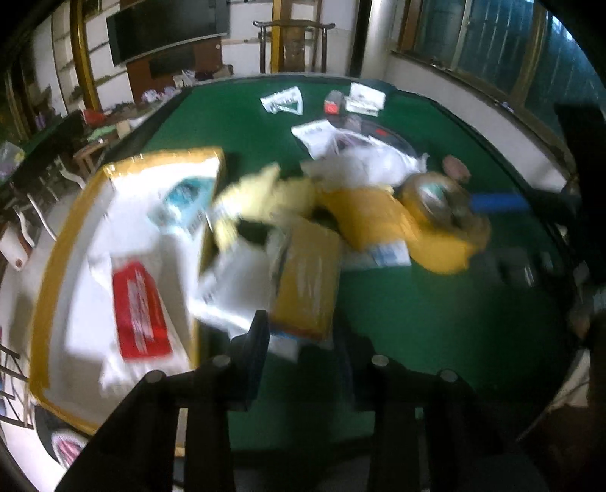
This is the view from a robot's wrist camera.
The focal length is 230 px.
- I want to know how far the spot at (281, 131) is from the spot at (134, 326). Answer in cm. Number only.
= 34.7
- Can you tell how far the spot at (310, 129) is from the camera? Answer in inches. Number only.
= 13.0
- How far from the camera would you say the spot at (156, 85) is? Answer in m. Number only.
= 1.593
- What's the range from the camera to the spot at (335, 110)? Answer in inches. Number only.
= 15.8
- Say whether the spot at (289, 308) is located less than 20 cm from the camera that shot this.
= yes
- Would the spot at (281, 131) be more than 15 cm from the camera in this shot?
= yes
